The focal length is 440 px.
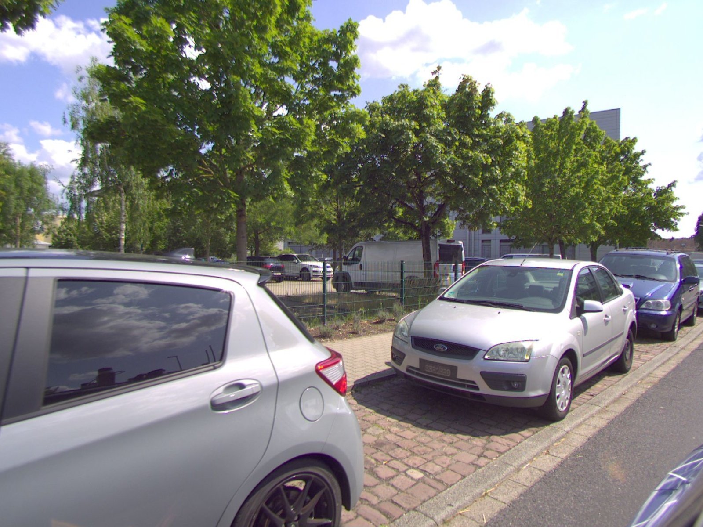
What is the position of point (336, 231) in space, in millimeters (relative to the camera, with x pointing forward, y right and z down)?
(13392, -471, -947)

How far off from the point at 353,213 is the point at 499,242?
35310 millimetres

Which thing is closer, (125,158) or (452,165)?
(125,158)

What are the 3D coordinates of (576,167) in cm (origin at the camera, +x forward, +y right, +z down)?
(2020, 1017, -417)

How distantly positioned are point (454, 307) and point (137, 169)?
631 cm

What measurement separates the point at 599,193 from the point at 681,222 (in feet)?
42.1

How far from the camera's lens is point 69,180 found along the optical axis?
68.0ft

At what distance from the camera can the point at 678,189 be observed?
29.9 m

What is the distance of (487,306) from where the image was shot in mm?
4759

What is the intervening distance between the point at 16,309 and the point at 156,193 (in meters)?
6.84

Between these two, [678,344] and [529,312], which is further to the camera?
[678,344]

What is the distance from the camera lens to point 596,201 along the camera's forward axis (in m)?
20.7

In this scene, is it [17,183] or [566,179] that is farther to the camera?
[17,183]

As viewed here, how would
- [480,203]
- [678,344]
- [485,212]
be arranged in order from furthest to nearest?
[485,212]
[480,203]
[678,344]

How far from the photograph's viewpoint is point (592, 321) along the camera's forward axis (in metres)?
4.63

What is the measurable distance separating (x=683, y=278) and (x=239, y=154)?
913 cm

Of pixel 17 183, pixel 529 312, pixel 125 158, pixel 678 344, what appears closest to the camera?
pixel 529 312

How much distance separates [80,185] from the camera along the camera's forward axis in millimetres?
21213

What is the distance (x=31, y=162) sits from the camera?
1362 inches

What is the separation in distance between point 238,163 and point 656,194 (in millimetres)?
31721

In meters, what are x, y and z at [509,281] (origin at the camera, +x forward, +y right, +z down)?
(6.32, 2.24, 0.25)

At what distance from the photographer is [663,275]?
34.1 feet

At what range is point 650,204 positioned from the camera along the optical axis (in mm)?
29306
